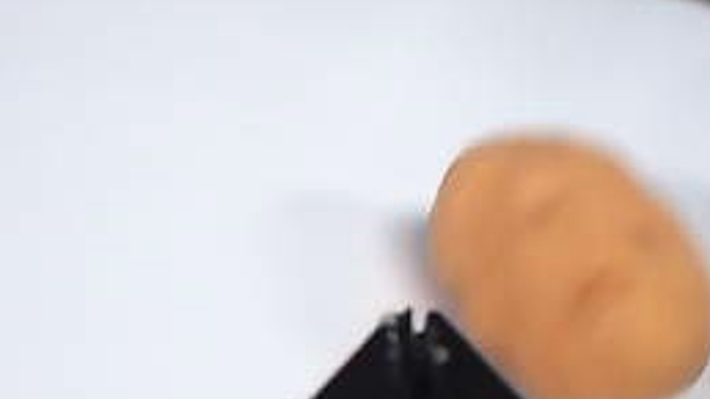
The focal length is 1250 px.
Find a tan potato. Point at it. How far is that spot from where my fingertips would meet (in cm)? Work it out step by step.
Where the fingertips would meet: at (413, 355), depth ~ 13.3 cm
Tan potato: at (579, 287), depth ~ 31.0 cm
Forward = object depth - fingertip depth = 31.0 - 13.3 = 17.7 cm
Right of the fingertips ~ 4.1 cm
Down from the fingertips ~ 1.9 cm
Distance = sqrt(forward**2 + right**2 + down**2) = sqrt(17.7**2 + 4.1**2 + 1.9**2) = 18.3 cm
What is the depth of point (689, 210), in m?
0.475
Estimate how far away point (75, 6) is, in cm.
42.1
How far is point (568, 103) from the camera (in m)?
0.513
